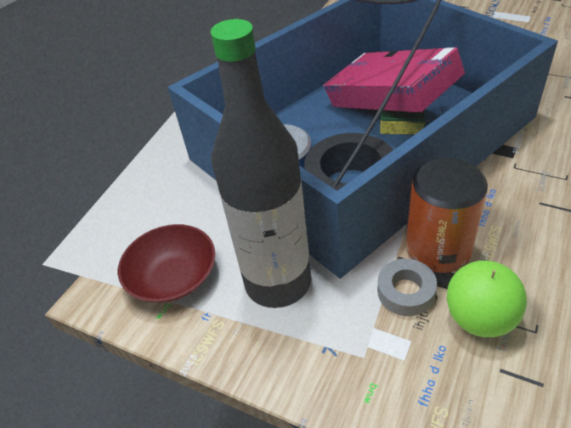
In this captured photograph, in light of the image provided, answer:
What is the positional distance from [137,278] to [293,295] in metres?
0.181

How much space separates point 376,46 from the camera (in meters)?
0.896

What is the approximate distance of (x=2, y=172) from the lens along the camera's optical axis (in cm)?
226.8

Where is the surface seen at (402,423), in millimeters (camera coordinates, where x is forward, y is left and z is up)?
(477, -105, -189)

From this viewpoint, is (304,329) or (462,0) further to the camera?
(462,0)

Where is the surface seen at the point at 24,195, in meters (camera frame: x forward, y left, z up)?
(2.155, 1.030, 0.072)

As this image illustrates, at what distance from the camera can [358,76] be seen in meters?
0.752

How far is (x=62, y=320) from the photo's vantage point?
594 mm

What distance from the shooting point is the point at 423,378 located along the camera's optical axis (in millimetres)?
504

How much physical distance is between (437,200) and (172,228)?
0.306 metres

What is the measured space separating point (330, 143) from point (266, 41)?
0.588 ft

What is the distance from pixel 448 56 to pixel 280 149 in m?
0.340

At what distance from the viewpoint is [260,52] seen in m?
0.732

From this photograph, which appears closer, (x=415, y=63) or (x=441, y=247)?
(x=441, y=247)

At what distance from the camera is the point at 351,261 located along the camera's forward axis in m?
0.590

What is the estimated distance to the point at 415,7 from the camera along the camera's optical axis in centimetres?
79.8

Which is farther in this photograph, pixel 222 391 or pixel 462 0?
pixel 462 0

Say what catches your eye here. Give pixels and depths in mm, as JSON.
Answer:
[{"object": "box", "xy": [381, 76], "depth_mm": 713}, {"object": "bottle", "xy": [258, 177], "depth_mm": 440}, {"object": "bowl", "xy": [166, 263], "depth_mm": 629}]
